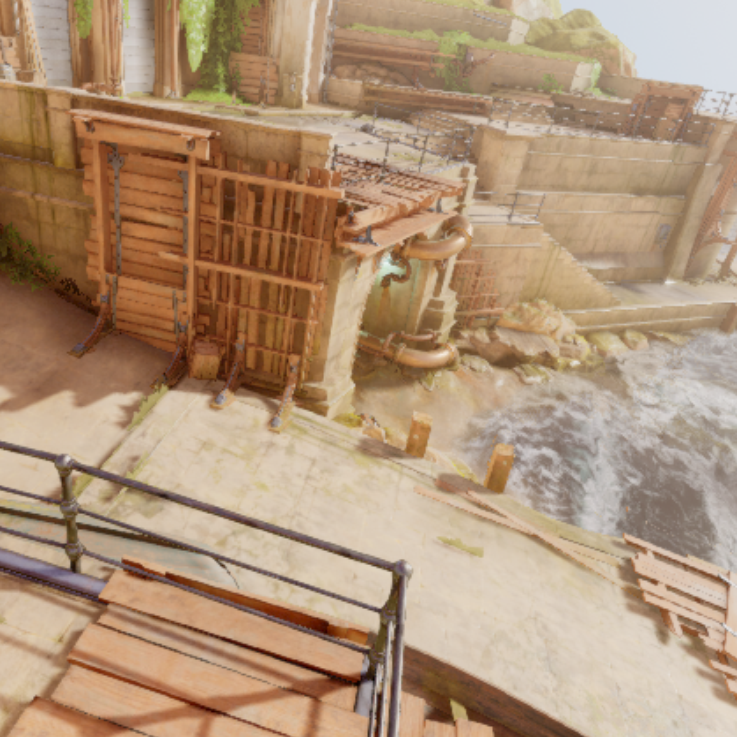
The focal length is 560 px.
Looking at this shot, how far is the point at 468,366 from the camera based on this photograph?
1969 cm

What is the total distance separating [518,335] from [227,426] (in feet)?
42.9

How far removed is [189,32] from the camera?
18.3 meters

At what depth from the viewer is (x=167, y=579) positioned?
3411 mm

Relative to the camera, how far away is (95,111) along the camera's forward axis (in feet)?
33.1

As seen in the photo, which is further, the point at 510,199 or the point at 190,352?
the point at 510,199

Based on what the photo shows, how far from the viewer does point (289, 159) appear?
408 inches

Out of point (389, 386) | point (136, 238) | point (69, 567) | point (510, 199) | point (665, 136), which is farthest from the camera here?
point (665, 136)

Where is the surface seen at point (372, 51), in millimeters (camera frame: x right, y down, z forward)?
(73, -14396, 25218)

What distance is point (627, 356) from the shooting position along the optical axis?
24.1 m

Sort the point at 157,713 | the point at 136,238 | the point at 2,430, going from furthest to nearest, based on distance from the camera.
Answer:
the point at 136,238
the point at 2,430
the point at 157,713

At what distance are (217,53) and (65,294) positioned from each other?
12334 millimetres

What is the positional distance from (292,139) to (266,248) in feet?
7.00

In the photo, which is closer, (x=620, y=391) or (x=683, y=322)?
(x=620, y=391)

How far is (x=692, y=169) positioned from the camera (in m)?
25.7

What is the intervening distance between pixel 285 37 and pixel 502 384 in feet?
48.2

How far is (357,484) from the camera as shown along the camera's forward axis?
11.0 metres

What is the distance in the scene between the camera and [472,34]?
27.5m

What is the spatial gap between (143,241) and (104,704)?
1007 centimetres

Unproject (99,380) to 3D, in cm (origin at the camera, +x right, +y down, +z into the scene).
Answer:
(-540, 24, 1074)

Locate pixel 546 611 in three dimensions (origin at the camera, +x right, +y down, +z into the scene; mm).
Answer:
(2973, 4133, 10183)

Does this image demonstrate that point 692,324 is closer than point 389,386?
No

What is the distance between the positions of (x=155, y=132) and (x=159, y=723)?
9632mm
